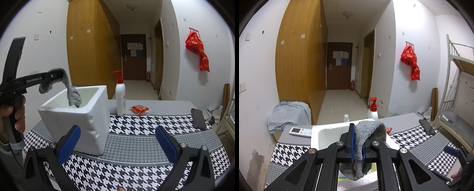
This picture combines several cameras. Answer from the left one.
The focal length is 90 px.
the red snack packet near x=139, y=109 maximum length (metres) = 0.099
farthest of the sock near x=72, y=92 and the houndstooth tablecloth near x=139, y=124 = houndstooth tablecloth
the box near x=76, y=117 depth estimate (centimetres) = 16.7
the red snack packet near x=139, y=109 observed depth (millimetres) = 412
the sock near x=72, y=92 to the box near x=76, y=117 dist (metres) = 0.071
